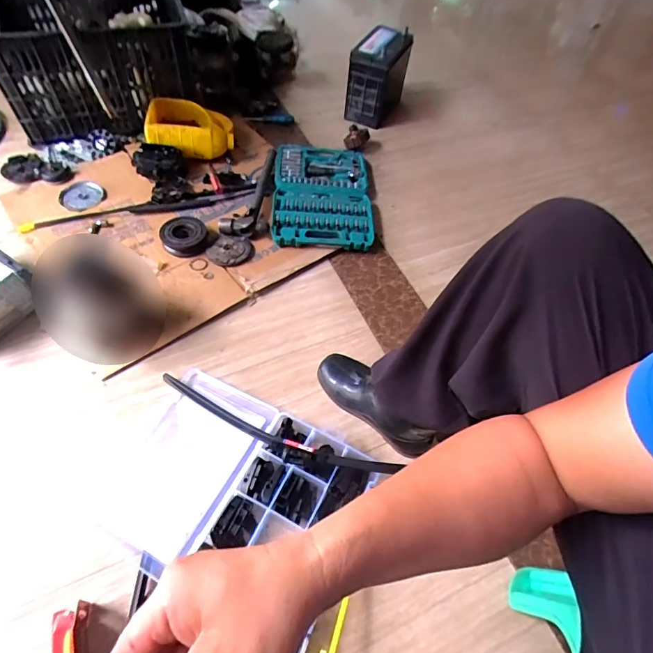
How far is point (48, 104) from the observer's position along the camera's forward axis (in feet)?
3.494

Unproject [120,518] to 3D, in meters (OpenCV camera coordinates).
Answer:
(-0.328, 0.306, 0.661)

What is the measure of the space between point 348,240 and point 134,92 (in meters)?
0.714

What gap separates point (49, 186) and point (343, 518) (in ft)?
3.753

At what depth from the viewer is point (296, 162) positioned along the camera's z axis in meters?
1.134

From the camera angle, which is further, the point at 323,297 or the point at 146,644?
the point at 323,297

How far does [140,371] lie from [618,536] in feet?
2.480

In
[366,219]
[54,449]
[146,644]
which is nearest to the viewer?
[146,644]

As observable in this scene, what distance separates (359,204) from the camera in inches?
42.25

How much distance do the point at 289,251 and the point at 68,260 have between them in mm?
453

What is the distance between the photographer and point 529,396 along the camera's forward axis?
0.442m

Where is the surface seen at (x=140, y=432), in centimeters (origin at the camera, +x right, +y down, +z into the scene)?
(-33.5, 19.1, 74.7)

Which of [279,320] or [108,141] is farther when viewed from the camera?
[108,141]

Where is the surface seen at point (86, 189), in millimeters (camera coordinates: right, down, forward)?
(-598, -341, 1030)

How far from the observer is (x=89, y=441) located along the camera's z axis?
741mm

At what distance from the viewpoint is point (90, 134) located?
3.705ft

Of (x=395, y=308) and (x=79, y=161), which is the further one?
(x=79, y=161)

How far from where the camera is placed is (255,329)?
87.1cm

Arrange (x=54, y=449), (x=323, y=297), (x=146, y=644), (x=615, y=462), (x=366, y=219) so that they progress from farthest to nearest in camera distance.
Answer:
(x=366, y=219)
(x=323, y=297)
(x=54, y=449)
(x=615, y=462)
(x=146, y=644)

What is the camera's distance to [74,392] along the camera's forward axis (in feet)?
2.559

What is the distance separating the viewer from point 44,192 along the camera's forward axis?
3.381 ft

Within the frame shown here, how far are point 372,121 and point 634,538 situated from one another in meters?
1.335

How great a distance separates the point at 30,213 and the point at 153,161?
317 millimetres
